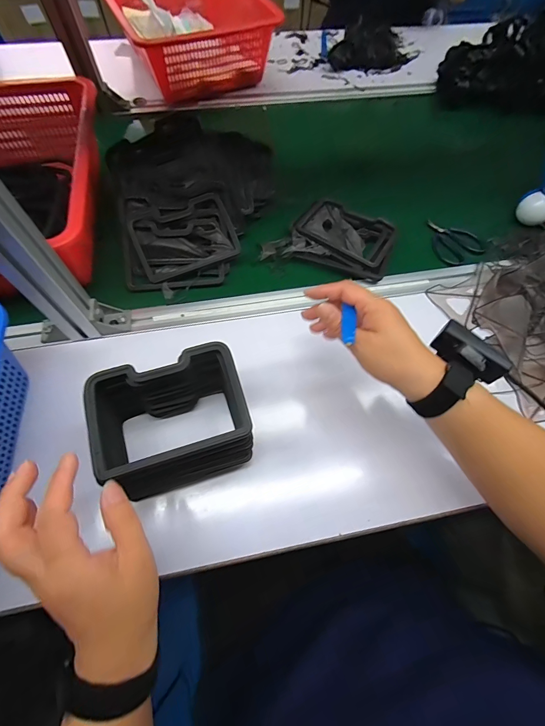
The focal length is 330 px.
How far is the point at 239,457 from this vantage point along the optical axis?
0.362 m

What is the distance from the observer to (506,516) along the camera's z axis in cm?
31.3

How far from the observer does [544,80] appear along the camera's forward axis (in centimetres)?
74.3

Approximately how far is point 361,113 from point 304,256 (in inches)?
31.35

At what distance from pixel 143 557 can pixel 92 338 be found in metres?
0.315

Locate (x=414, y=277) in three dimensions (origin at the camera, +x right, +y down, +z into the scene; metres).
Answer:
(0.227, -0.137, 0.523)

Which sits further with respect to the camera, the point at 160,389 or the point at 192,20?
the point at 192,20

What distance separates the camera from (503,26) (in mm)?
787

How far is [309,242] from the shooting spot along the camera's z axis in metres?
0.529

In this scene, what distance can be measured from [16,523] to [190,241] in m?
0.421

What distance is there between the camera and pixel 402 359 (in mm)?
300

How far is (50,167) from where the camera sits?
0.564m

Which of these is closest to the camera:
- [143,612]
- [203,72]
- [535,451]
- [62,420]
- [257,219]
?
[143,612]

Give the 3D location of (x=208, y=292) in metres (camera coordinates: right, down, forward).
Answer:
(-0.098, -0.108, 0.503)

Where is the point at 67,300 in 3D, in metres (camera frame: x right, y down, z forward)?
(-0.238, -0.073, 0.383)

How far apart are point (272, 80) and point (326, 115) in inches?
16.46

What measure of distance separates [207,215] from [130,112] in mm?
415

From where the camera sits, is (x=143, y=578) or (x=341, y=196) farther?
(x=341, y=196)

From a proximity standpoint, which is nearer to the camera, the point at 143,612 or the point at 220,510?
the point at 143,612

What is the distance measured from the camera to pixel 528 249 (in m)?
0.528

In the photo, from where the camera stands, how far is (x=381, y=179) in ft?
3.541

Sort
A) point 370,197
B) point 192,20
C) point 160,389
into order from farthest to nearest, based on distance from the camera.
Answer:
point 370,197, point 192,20, point 160,389

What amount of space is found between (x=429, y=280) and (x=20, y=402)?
591 mm
